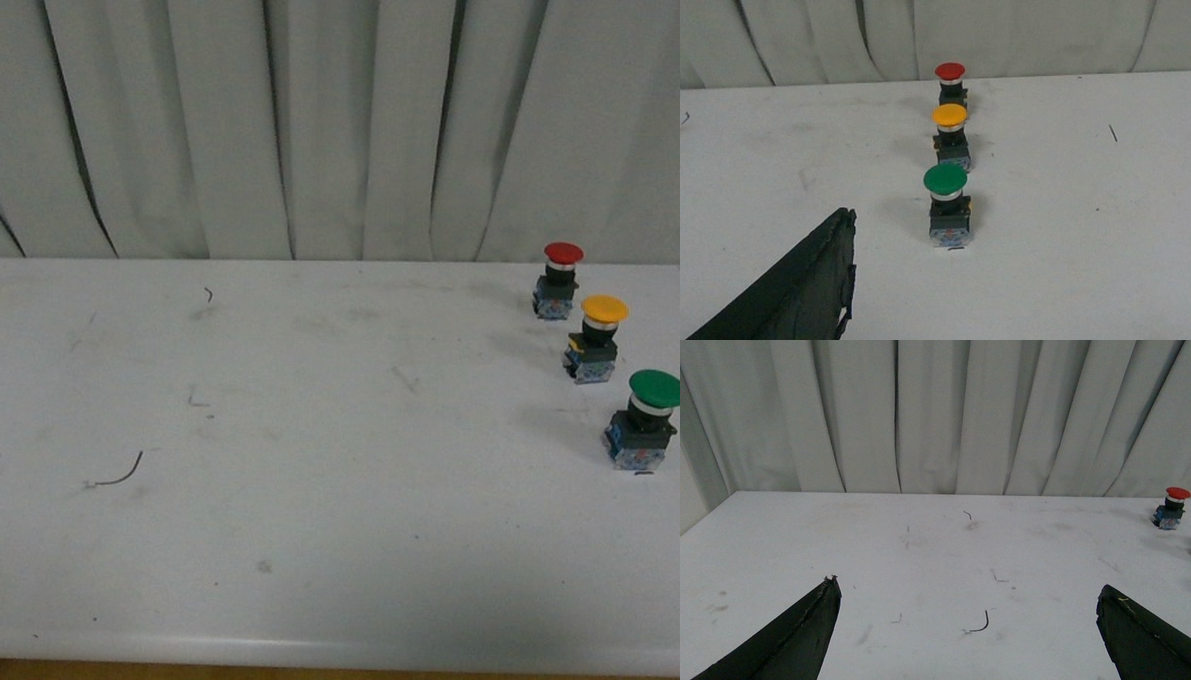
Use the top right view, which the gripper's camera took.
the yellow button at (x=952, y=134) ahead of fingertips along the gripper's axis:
0.34 m.
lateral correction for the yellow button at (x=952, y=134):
Left.
